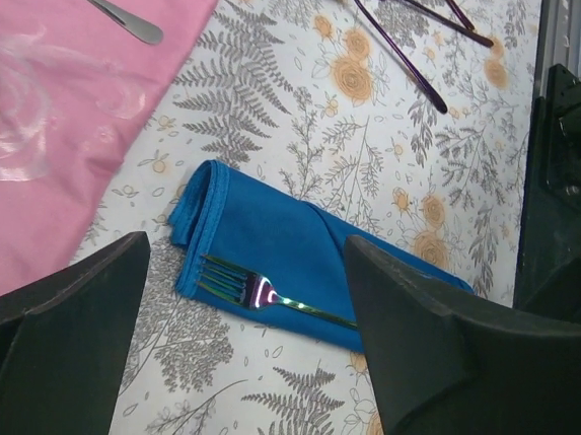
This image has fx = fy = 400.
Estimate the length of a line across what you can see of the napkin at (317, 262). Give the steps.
True span ≈ 8.6 cm
Endpoints: (287, 329), (337, 218)
Span in pixels = √((337 - 287)² + (329 - 218)²) = 122 px
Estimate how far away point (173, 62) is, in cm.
28.6
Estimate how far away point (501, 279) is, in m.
0.375
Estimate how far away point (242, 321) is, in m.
0.263
